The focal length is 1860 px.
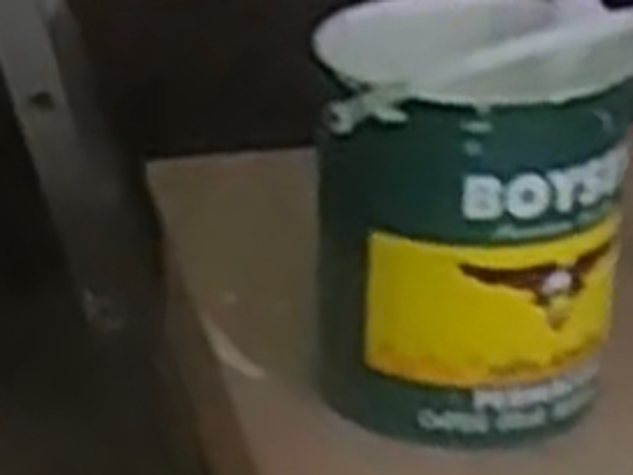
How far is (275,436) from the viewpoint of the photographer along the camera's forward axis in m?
0.978

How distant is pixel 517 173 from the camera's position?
3.049ft

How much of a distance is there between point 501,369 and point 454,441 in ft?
0.177

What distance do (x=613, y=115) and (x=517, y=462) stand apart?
0.191m

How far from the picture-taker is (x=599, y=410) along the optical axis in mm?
1025

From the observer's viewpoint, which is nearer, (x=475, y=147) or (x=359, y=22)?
(x=475, y=147)

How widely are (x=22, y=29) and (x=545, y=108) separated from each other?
1043mm

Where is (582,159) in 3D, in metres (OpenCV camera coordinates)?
(0.134, -0.039, 0.941)

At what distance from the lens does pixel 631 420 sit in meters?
1.020

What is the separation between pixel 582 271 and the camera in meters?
0.975

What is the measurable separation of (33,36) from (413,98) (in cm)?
105.2

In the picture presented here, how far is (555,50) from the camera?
3.135 feet

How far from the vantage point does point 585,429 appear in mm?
1011

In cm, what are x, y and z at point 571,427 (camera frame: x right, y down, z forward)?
(13.8, 10.3, 101.2)

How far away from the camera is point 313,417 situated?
100.5 centimetres

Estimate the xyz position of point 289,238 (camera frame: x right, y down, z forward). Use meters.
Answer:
(-0.016, 0.001, 1.134)

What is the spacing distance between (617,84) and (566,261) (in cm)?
9.4

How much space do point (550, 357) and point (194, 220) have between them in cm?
30.8

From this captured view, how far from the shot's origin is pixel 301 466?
95.4 centimetres
